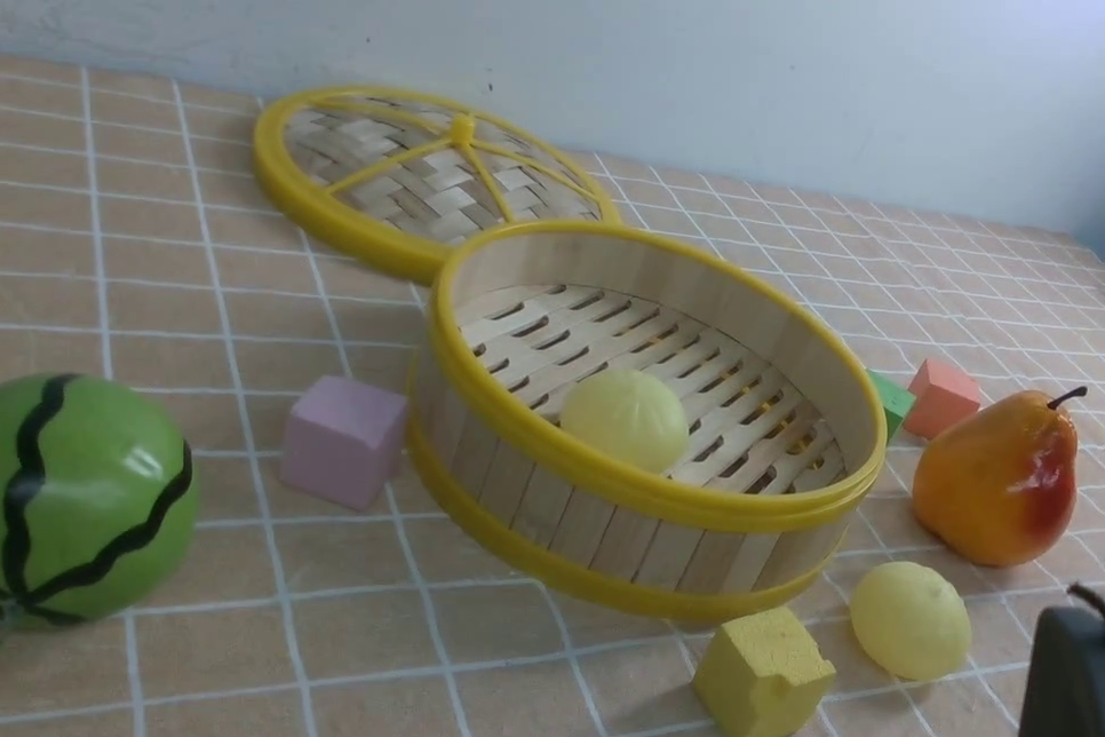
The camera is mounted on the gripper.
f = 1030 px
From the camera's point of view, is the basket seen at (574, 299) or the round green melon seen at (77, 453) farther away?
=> basket
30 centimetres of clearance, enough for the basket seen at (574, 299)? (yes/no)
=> yes
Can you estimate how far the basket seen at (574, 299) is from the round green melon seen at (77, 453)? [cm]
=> 29.3
